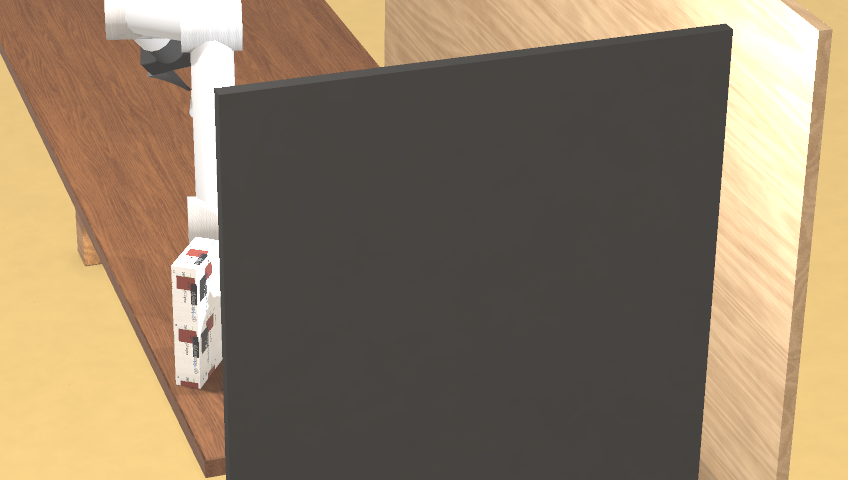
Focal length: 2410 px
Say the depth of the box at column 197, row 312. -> 326 cm
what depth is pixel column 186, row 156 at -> 397 cm
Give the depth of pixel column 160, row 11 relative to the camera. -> 350 cm
